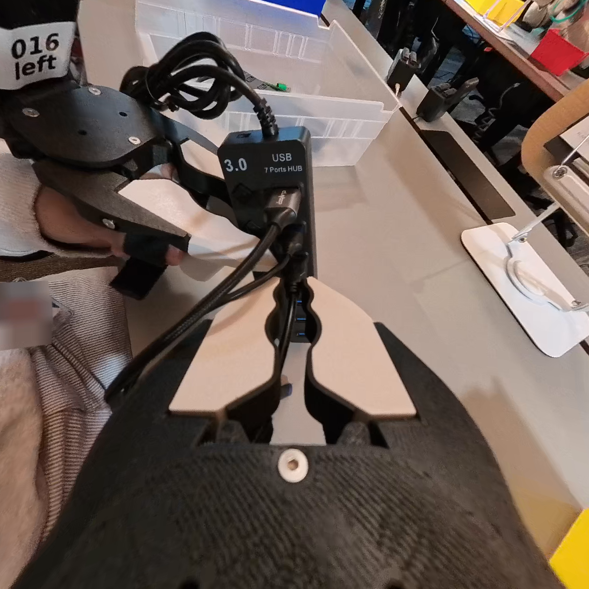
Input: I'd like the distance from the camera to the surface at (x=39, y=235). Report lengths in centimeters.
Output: 17.6cm
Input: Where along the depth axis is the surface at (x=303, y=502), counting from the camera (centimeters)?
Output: 4.5cm
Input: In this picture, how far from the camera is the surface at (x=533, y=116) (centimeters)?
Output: 153.1cm
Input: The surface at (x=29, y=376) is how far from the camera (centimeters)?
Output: 21.0cm
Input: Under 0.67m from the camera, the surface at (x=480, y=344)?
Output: yes
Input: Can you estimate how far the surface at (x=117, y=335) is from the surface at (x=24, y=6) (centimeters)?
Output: 28.2cm
